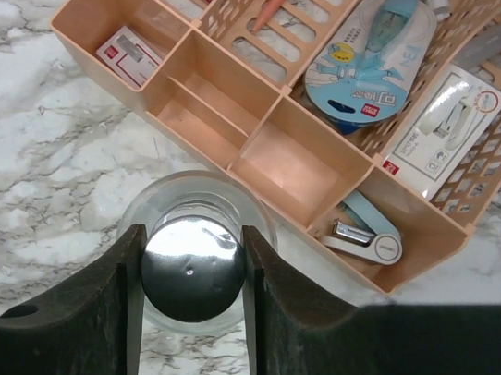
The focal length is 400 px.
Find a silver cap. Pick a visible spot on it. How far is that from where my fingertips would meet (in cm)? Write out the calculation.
Where the fingertips would meet: pixel (197, 234), depth ~ 14.9 cm
Silver cap: pixel (191, 260), depth ~ 11.9 cm
Forward = object depth - fingertip depth = 11.9 - 14.9 = -3.0 cm
Right of the fingertips ~ -0.1 cm
Down from the fingertips ~ 0.4 cm
Total distance = sqrt(forward**2 + right**2 + down**2) = sqrt((-3.0)**2 + (-0.1)**2 + 0.4**2) = 3.0 cm
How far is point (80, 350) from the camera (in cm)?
6.6
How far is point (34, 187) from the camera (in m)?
0.356
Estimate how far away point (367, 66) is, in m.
0.333
